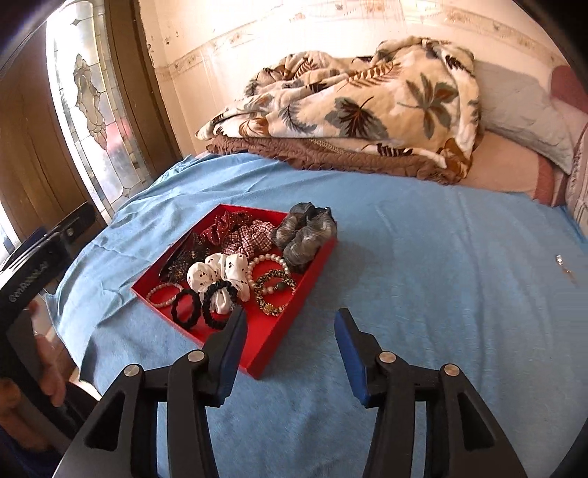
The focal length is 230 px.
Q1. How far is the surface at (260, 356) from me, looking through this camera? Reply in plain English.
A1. The surface at (260, 356) lies at roughly 19.9 cm from the camera.

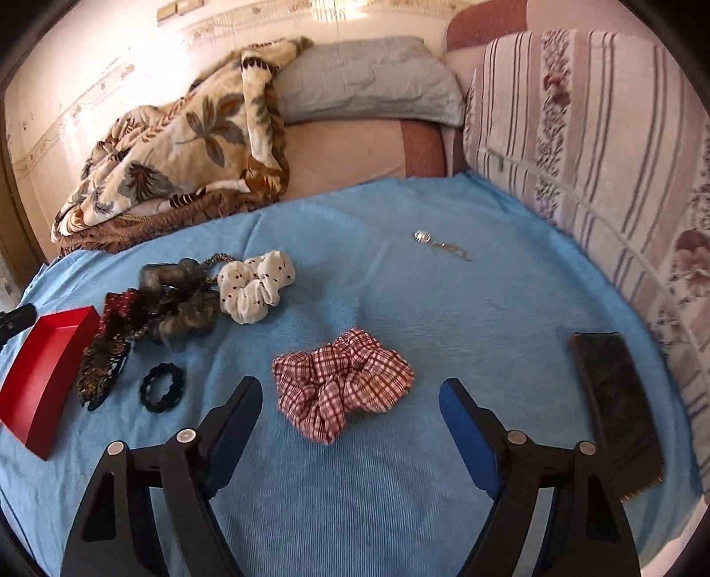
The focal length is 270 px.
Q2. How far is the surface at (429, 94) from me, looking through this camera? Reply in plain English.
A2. The surface at (429, 94) lies at roughly 39.4 cm from the camera.

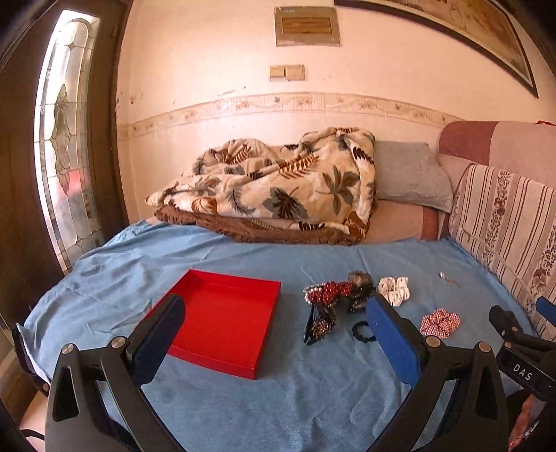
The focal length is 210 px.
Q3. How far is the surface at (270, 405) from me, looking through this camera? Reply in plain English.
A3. The surface at (270, 405) lies at roughly 22.8 cm from the camera.

